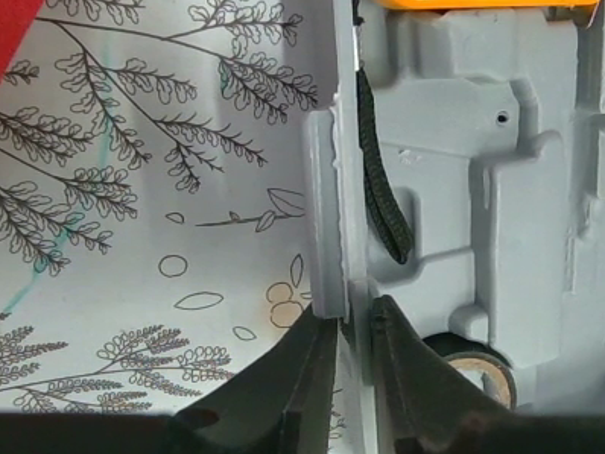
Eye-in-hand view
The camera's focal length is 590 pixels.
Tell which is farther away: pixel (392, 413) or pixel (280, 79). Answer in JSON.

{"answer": "pixel (280, 79)"}

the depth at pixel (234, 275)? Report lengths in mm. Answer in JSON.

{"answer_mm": 149}

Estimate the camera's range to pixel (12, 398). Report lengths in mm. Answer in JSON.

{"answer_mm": 141}

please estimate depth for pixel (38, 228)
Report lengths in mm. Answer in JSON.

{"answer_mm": 133}

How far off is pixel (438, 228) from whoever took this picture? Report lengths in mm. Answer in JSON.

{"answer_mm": 149}

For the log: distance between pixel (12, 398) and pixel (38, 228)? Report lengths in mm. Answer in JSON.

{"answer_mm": 41}

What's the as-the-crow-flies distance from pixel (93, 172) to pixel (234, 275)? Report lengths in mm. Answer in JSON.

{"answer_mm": 40}

